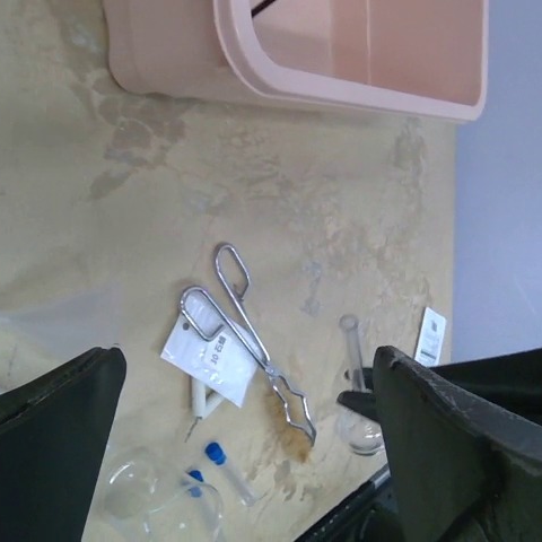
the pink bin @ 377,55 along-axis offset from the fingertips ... 37.9 cm
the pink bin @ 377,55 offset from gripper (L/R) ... right by 10.9 cm
